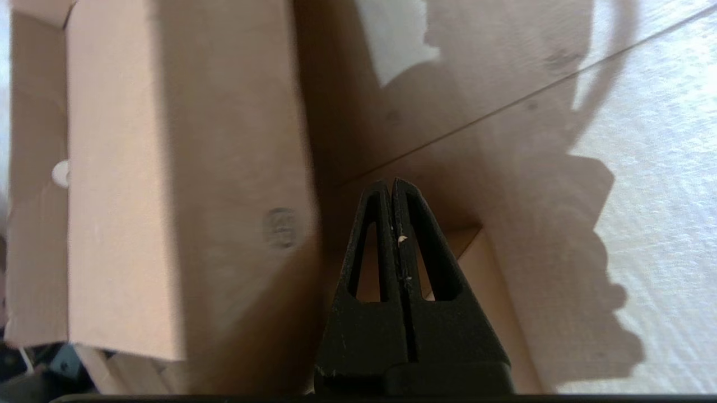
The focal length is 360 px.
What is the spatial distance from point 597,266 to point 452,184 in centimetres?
8.2

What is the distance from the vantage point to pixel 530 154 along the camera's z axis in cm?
17.3

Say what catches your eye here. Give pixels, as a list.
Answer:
- lid (184,168)

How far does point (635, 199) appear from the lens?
154mm

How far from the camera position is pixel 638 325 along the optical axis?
175 millimetres

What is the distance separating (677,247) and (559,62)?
93mm

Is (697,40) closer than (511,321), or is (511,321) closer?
(697,40)

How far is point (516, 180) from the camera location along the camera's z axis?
182mm

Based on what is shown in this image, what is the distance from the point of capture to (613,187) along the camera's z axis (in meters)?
0.157

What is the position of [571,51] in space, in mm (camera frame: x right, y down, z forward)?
(89, -64, 150)

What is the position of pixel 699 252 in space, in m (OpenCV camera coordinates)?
(0.140, 0.020, 0.147)

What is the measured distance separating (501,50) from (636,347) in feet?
0.521

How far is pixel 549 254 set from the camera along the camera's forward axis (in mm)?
187

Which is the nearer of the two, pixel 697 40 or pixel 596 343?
pixel 697 40

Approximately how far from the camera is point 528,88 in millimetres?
162

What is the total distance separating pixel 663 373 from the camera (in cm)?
17.2

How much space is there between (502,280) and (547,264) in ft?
0.084
